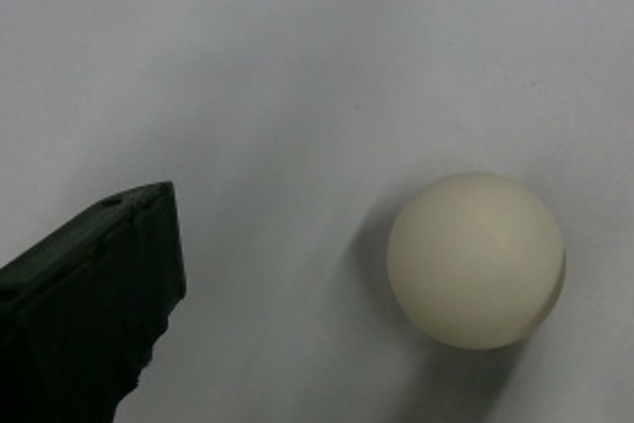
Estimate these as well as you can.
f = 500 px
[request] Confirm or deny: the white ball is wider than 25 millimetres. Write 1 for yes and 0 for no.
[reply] 1
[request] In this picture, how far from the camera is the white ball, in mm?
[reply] roughly 98 millimetres
